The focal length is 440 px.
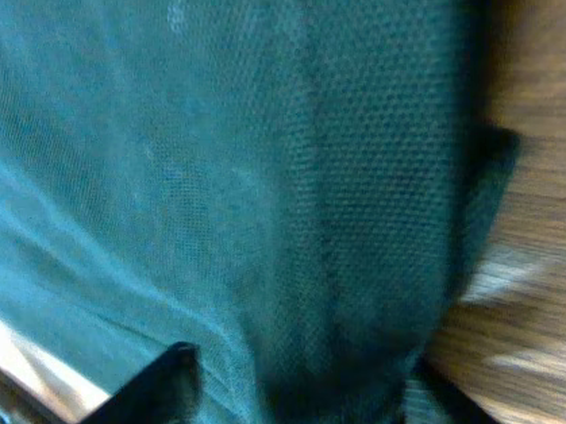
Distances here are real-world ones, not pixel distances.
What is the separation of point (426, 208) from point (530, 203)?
0.015 m

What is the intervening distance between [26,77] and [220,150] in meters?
0.062

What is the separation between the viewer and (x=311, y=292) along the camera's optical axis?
81 mm

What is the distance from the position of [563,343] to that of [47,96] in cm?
12.1

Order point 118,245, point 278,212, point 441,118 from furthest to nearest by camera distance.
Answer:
point 118,245
point 278,212
point 441,118

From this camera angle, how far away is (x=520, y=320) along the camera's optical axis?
73 mm

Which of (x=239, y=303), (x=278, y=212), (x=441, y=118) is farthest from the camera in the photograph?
(x=239, y=303)

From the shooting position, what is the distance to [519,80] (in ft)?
0.183

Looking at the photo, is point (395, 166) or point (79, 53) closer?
point (395, 166)

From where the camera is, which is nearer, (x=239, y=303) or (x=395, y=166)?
(x=395, y=166)

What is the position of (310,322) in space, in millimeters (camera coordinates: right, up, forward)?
(5, -21, 85)

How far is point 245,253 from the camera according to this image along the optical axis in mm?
92

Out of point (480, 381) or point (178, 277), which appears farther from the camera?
point (178, 277)

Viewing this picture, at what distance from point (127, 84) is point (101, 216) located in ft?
0.149

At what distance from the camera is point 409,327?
78 millimetres

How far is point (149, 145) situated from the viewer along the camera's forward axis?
9.4 centimetres

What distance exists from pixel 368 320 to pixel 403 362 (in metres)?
0.012

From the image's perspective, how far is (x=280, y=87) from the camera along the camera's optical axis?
0.065 metres

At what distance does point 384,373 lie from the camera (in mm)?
84

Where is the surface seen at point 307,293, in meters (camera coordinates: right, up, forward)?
(0.005, -0.015, 0.082)

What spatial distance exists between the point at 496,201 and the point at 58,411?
44.2 centimetres

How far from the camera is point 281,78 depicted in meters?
0.064

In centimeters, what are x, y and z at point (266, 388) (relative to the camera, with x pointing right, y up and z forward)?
(-0.4, -4.0, 10.0)
